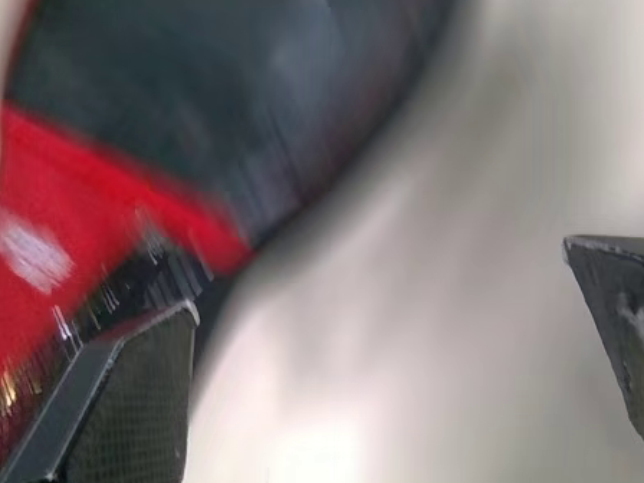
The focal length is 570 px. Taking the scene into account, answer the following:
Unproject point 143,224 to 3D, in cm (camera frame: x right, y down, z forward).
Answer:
(-5.4, -0.5, 17.3)

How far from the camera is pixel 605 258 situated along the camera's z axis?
87 mm

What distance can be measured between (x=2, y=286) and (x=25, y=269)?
12 mm

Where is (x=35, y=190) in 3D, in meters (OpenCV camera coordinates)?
(-0.095, -0.017, 0.188)

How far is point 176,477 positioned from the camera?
84 millimetres

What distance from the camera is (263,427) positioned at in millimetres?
162

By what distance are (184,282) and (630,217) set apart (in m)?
0.124

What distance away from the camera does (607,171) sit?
0.153 metres

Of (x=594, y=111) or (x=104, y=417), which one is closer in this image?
(x=104, y=417)

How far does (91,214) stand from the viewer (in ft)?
0.588

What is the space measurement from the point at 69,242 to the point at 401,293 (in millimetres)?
106

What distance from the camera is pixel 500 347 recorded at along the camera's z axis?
150mm

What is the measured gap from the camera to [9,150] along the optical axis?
0.195m

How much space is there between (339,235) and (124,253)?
6.6 centimetres

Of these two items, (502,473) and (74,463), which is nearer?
(74,463)

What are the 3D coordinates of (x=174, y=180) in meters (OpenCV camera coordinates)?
(-0.044, -0.018, 0.171)

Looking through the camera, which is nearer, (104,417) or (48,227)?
(104,417)

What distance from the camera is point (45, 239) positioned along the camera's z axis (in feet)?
0.609

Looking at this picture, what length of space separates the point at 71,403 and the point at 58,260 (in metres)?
0.129

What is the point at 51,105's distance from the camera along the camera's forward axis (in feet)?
0.637
